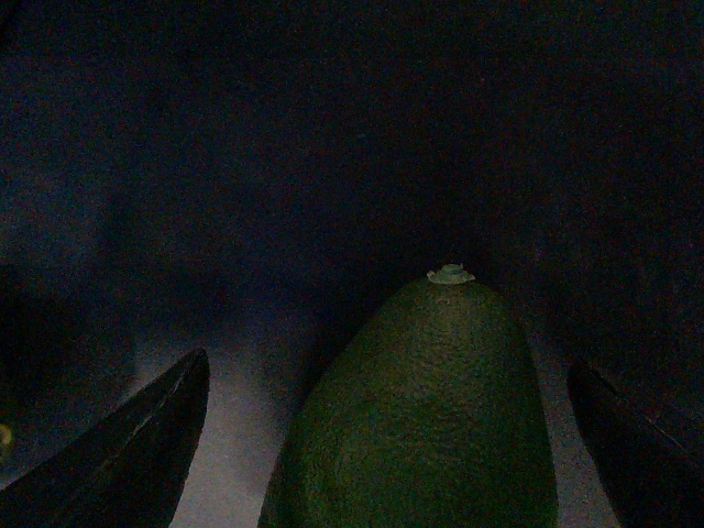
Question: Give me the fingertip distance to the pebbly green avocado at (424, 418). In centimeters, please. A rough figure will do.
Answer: Approximately 3 centimetres

